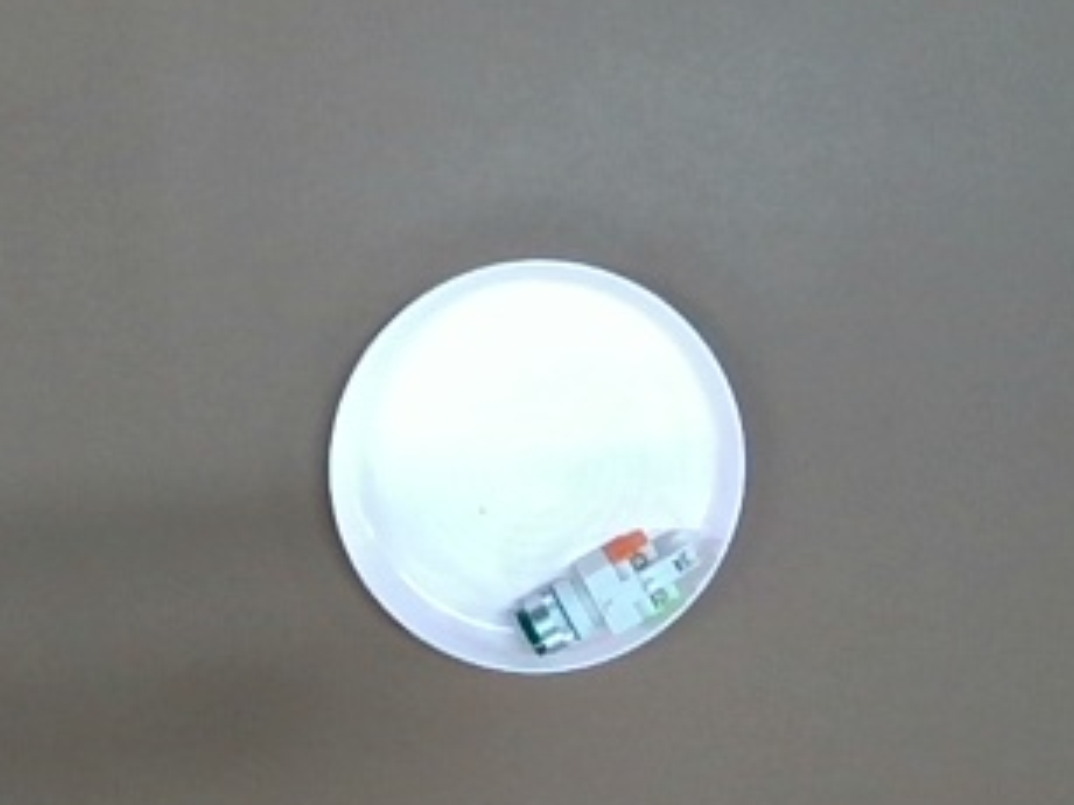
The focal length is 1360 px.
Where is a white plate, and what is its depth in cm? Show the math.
Position in the image: (540, 407)
Edge pixels: (330, 465), (743, 465)
Apparent span = 743 − 330 = 413 px
Real span ≈ 18.6 cm
Depth = focal length × real span / apparent span = 1360 × 18.6 / 413 = 61.2 cm
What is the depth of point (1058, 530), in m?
0.62
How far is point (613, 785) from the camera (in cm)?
64.0
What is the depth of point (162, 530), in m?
0.63
